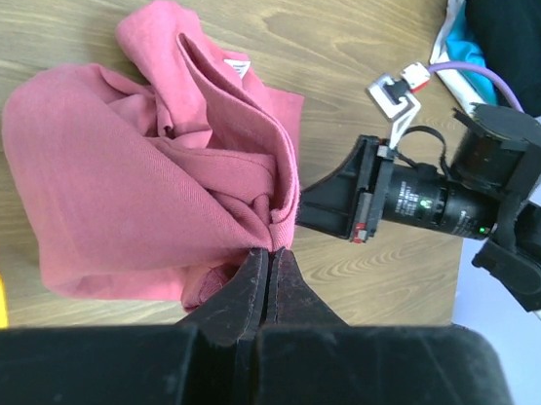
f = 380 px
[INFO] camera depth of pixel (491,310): 768 millimeters.
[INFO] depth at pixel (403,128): 345 millimeters.
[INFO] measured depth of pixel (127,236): 175 millimeters.
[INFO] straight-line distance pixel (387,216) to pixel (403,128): 84 millimeters.
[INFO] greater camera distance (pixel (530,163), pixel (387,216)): Pixel (387,216).
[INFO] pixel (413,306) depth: 664 millimeters.
